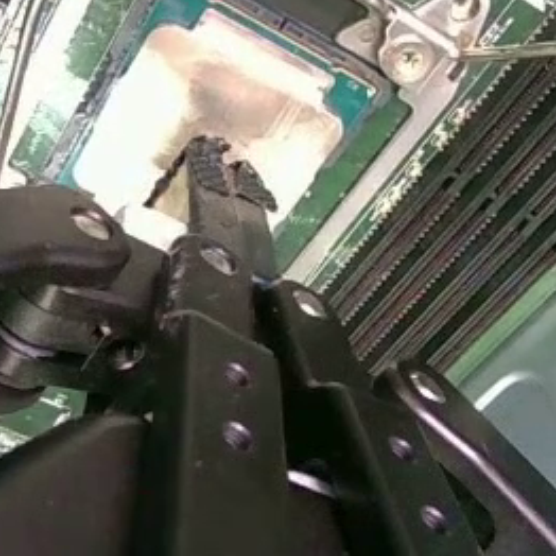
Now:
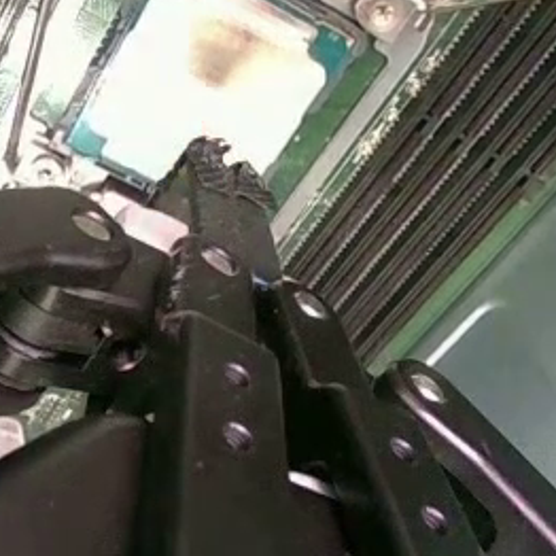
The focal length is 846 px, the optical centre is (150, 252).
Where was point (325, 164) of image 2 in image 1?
[339, 222]
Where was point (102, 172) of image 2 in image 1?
hidden
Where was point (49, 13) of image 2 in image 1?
[30, 53]
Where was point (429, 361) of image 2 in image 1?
hidden
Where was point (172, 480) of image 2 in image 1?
on the gripper
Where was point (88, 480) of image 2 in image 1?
on the gripper
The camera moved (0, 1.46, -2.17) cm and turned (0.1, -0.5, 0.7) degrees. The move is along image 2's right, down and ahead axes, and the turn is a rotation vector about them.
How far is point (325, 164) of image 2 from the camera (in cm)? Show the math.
Same point in image 1: (339, 222)
Lens distortion: small
Without the rotation = (339, 222) rotated by (-0.1, 0.5, -0.7) degrees = (346, 221)
Disparity in y = 221 - 164 = 57 px
Pixels from centre = 221 - 252 = -31 px
Depth = (focal length * move down - pixels from centre * move ahead) / disparity = (846 * 1.46 - (-31) * (-2.17)) / 57 = (1235.16 - 67.27) / 57 = 1167.89 / 57 = 20.5 cm
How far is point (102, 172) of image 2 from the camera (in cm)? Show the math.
Same point in image 1: hidden, so can't triangulate
Estimated depth ~ 20.4 cm
